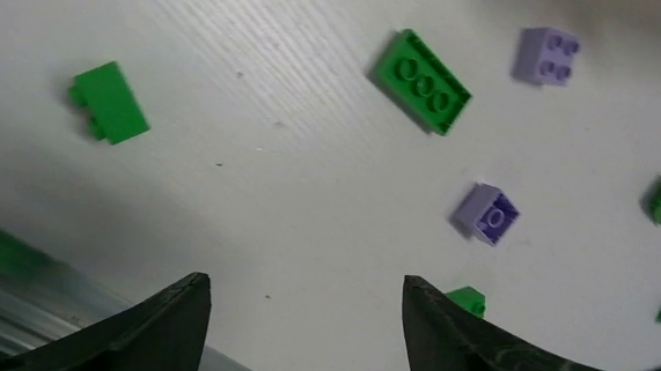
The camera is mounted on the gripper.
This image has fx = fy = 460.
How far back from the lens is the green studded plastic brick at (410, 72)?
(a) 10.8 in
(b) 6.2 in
(a) 10.8 in
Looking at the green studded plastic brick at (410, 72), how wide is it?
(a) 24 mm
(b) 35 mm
(b) 35 mm
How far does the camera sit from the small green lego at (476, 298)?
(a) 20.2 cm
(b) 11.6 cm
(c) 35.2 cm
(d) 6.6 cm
(c) 35.2 cm
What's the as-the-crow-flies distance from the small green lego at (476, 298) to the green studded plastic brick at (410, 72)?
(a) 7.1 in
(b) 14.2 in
(a) 7.1 in
